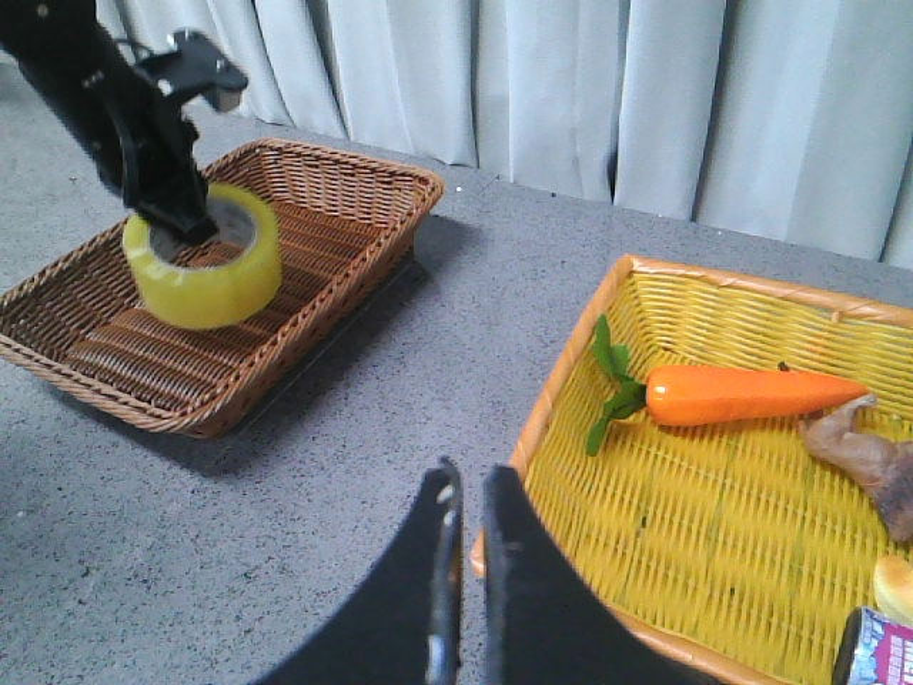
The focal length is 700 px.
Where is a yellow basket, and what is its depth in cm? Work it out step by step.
Pixel: (733, 548)
Endpoints: (523, 432), (870, 506)
Span in pixels = √((870 − 523)² + (506 − 432)²) = 355 px
Actual span ≈ 21.7 cm
Depth = focal length × actual span ÷ span in pixels = 700 × 21.7 ÷ 355 = 42.8 cm
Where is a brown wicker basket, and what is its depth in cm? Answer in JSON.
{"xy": [77, 327], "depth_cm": 58.6}
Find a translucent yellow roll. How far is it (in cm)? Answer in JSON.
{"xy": [210, 296], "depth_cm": 51.6}
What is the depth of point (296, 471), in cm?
48.5
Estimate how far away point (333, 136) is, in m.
0.86
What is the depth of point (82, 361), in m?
0.57
